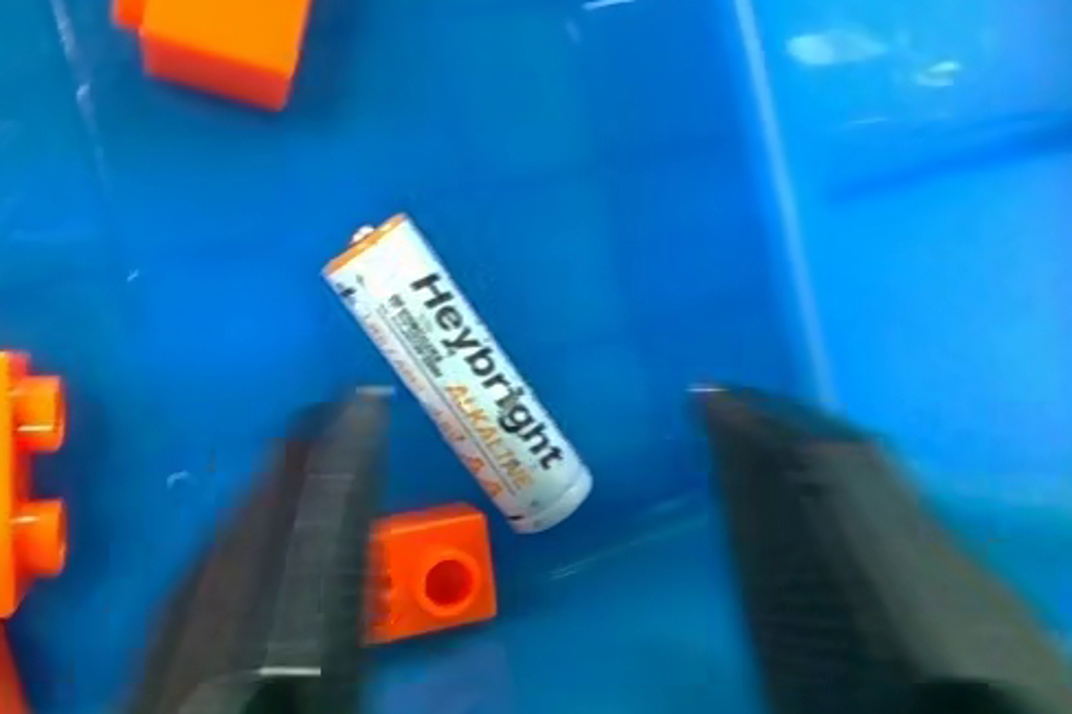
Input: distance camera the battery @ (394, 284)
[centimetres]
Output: 12.5 centimetres
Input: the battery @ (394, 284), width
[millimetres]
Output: 14 millimetres
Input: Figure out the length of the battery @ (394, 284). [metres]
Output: 0.053 metres
